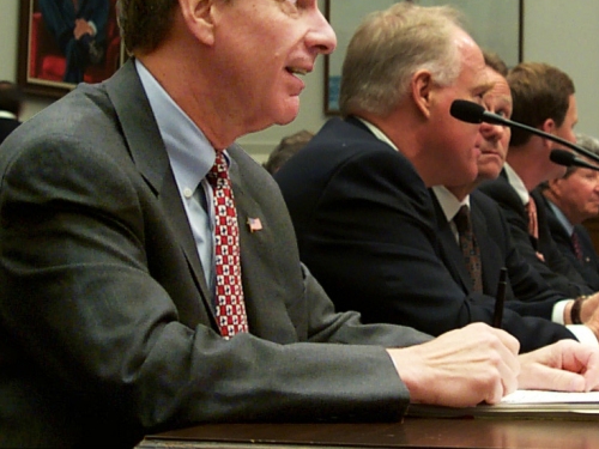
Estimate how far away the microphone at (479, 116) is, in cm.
443.1
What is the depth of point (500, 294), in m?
3.71
